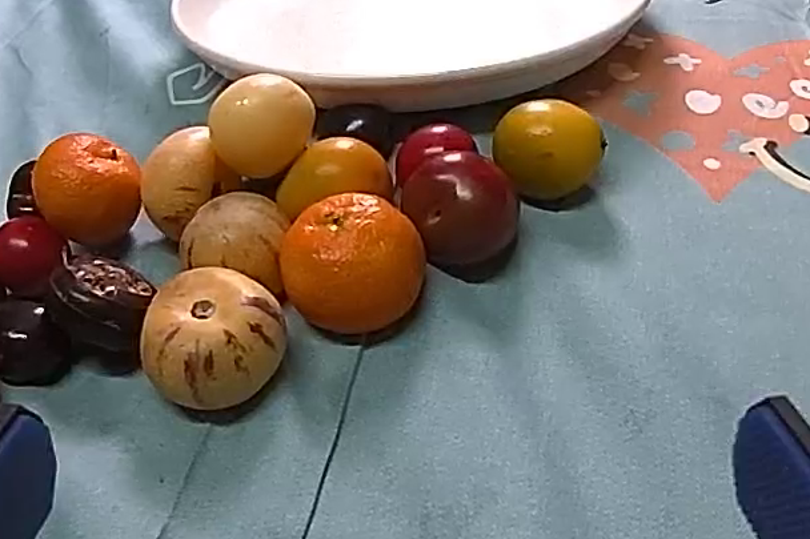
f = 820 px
| the white oval plate camera distance | 0.457 m |
| the orange at pixel (352, 257) aperture needed | 0.046 m |
